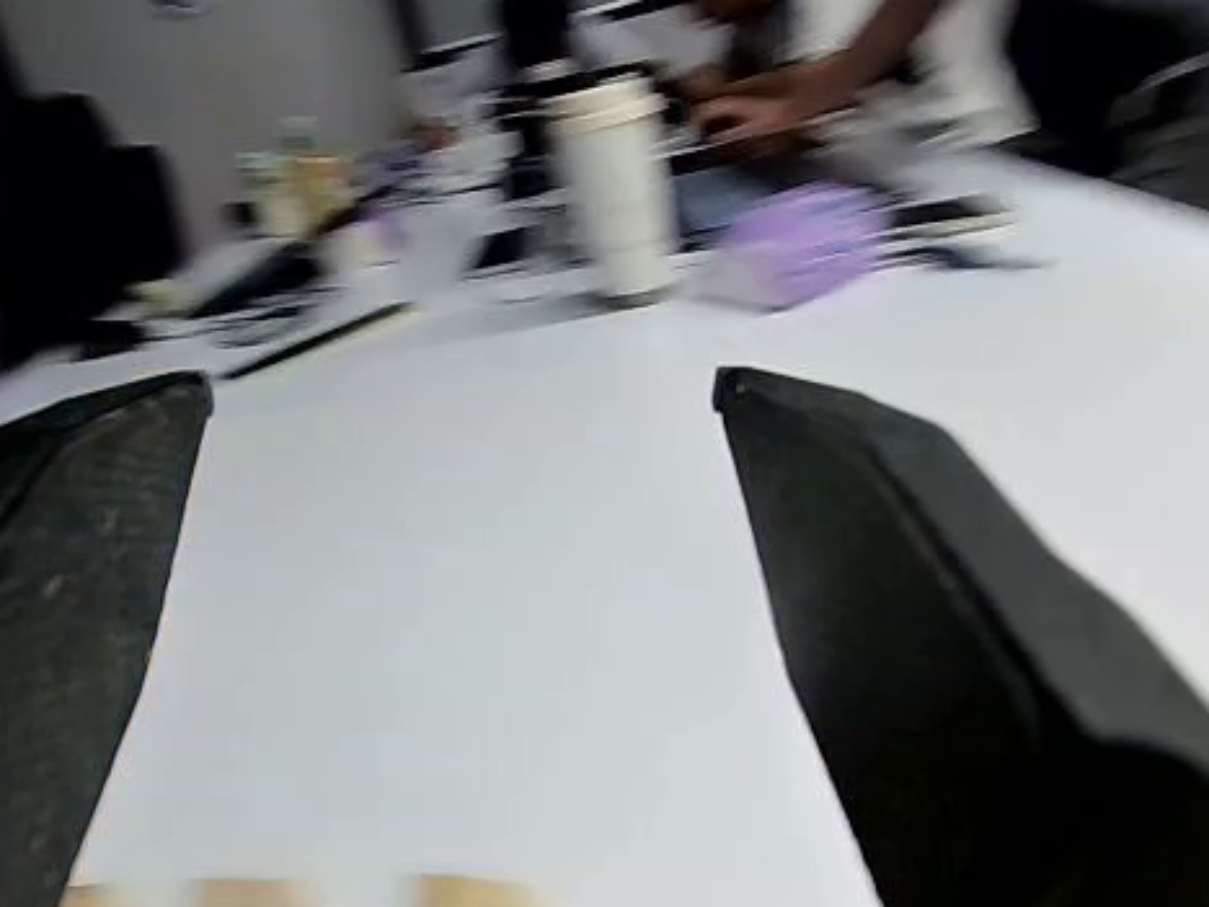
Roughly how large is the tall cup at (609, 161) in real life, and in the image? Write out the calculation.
Actual size ≈ 18.3 cm
Edge pixels: (602, 82), (623, 306)
Size in the image = √((623 − 602)² + (306 − 82)²) = 225 px
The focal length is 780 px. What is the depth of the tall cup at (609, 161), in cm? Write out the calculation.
Distance from the camera = focal length × actual size ÷ size in the image = 780 × 18.3 ÷ 225 = 63.4 cm
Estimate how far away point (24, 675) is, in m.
0.062
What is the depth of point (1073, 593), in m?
0.056
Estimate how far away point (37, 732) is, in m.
0.063
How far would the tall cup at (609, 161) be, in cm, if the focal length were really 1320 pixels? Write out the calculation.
Distance from the camera = focal length × actual size ÷ size in the image = 1320 × 18.3 ÷ 225 = 107.4 cm
